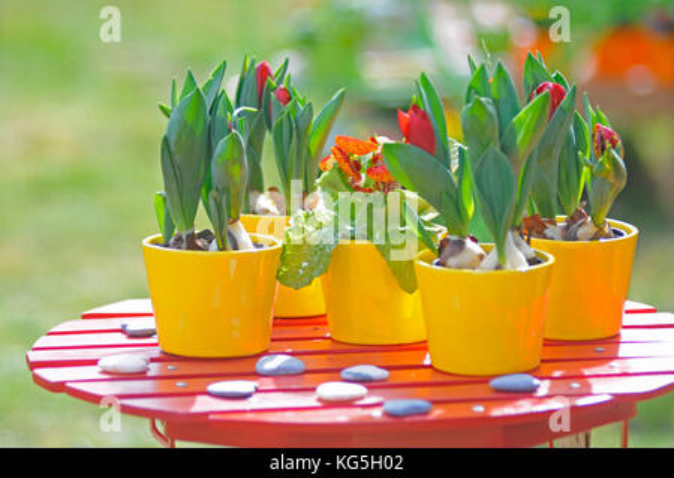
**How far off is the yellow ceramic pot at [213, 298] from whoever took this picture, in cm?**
Approx. 153.2 cm

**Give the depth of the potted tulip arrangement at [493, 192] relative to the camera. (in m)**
Approx. 1.460 m

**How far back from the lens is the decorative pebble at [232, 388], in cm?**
Approx. 145.2 cm

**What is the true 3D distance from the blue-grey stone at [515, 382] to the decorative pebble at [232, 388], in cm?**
Approx. 25.7 cm

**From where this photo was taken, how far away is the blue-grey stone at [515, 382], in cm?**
Approx. 145.5 cm

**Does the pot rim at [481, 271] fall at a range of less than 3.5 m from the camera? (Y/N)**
Y

